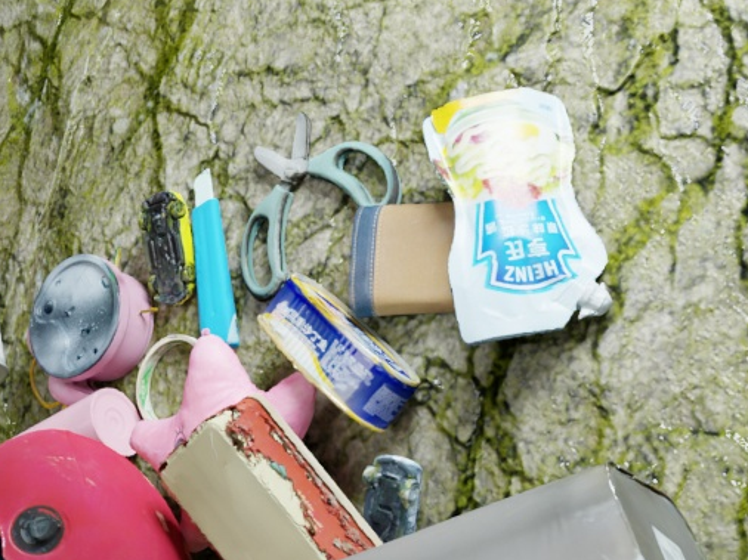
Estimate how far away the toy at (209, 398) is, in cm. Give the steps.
Edge pixels: (136, 401), (315, 401)
Real size: about 14.4 cm
Size in the image = 315 - 136 = 179 px
Focal length: about 1360 px
Distance = focal length * real size / size in the image = 1360 * 14.4 / 179 = 109.4 cm
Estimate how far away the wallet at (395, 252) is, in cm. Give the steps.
Edge pixels: (400, 203), (400, 315)
Real size: about 8.6 cm
Size in the image = 315 - 203 = 112 px
Distance = focal length * real size / size in the image = 1360 * 8.6 / 112 = 104.4 cm
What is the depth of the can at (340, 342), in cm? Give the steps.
Edge pixels: (275, 294), (403, 408)
Real size: about 13.3 cm
Size in the image = sqrt((403 - 275)^2 + (408 - 294)^2) = 171 px
Distance = focal length * real size / size in the image = 1360 * 13.3 / 171 = 105.8 cm
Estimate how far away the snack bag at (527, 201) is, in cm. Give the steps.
Edge pixels: (498, 90), (540, 334)
Real size: about 17.9 cm
Size in the image = sqrt((540 - 498)^2 + (334 - 90)^2) = 248 px
Distance = focal length * real size / size in the image = 1360 * 17.9 / 248 = 98.2 cm
